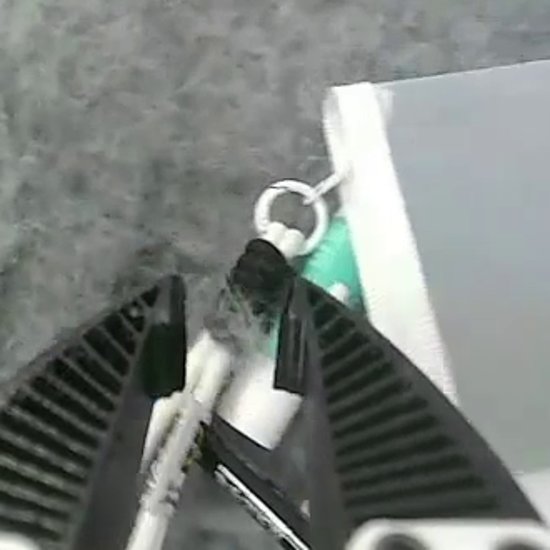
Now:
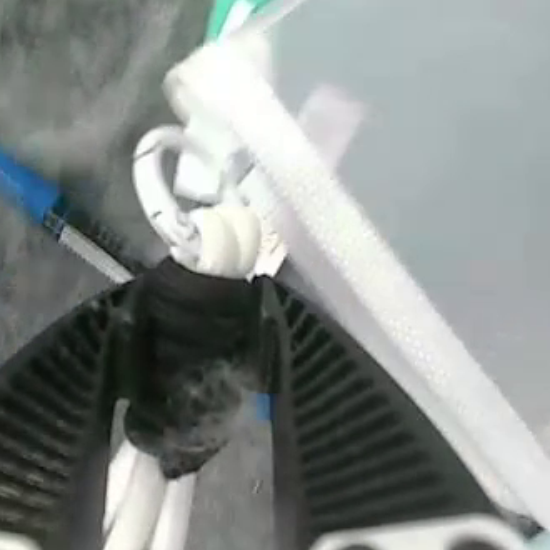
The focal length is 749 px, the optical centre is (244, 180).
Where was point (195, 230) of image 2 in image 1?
moved
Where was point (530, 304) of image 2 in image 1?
out of view
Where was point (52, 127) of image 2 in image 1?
hidden
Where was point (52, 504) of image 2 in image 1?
on the gripper
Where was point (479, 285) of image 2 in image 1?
out of view
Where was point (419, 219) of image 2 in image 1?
hidden
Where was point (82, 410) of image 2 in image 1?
on the gripper
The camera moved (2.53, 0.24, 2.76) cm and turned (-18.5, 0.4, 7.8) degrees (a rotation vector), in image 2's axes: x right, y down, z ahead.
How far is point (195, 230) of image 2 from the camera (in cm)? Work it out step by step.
In image 1: it moved, so can't triangulate
Estimated depth ~ 12.7 cm
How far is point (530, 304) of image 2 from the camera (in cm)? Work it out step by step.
In image 1: out of view, so can't triangulate
Estimated depth ~ 21.1 cm
